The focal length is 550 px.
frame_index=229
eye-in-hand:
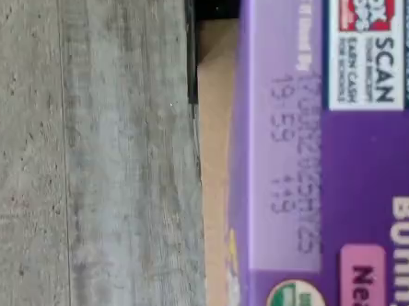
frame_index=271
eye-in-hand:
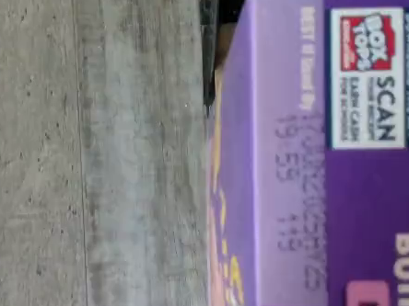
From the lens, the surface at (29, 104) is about 37 cm away.
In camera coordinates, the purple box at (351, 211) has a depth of 10 cm.
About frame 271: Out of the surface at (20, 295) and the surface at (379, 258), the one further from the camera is the surface at (20, 295).
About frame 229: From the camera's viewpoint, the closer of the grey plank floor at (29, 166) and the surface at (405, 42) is the surface at (405, 42).
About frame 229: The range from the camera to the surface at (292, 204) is 10 cm.
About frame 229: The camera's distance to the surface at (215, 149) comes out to 30 cm.
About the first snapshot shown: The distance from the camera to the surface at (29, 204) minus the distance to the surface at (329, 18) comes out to 27 cm.
